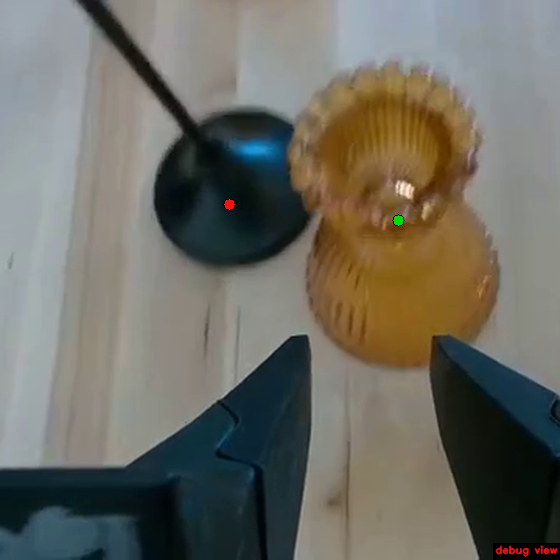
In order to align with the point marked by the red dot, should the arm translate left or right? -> left
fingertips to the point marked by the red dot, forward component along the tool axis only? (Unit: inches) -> 3.6
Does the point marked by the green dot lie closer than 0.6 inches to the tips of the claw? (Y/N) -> N
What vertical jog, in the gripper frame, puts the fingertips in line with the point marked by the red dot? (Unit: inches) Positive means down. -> -0.6
